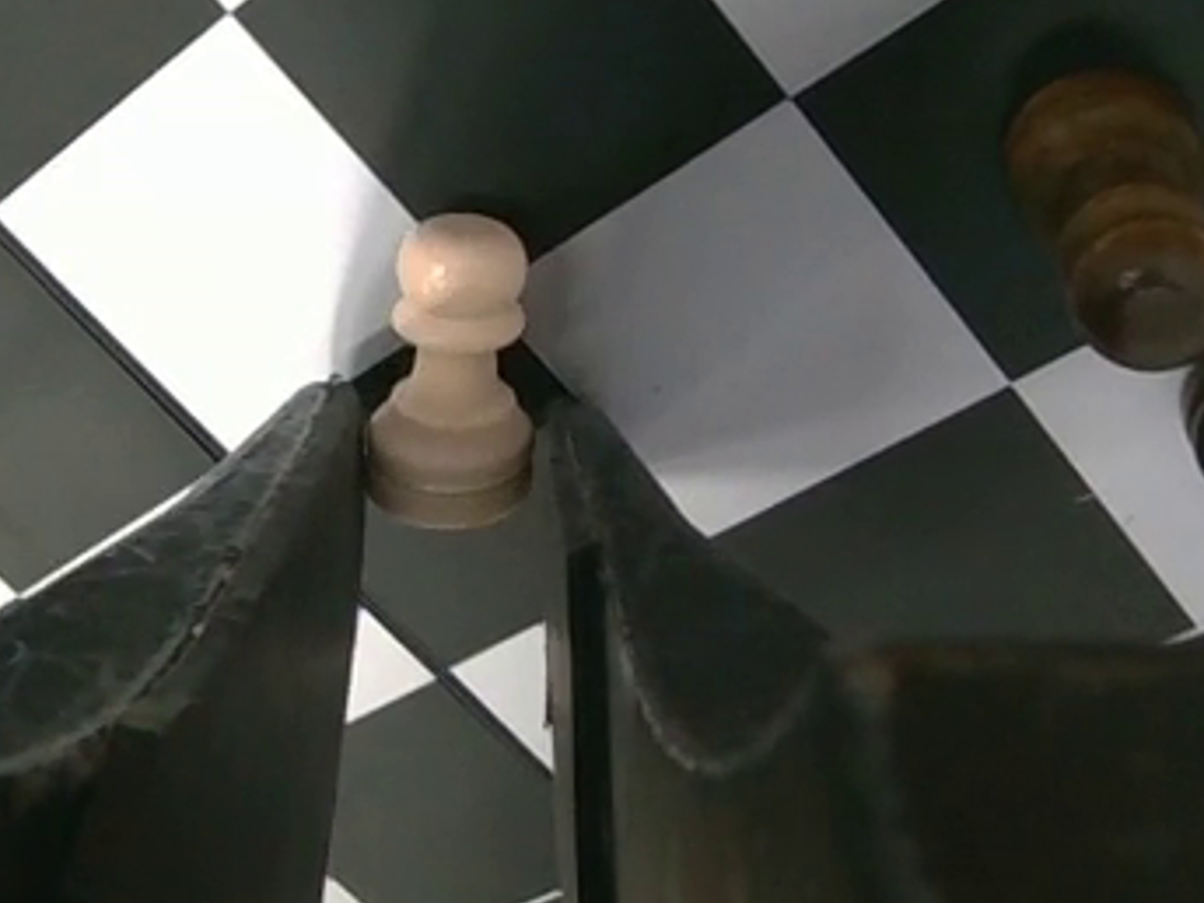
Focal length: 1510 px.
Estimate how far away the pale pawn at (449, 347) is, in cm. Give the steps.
True size ≈ 2.9 cm
Edge pixels: (449, 215), (449, 526)
Size in the image = 526 - 215 = 311 px
Distance = focal length · true size / size in the image = 1510 · 2.9 / 311 = 14.1 cm
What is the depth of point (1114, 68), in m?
0.123
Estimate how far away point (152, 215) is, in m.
0.147
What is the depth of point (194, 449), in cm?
16.0
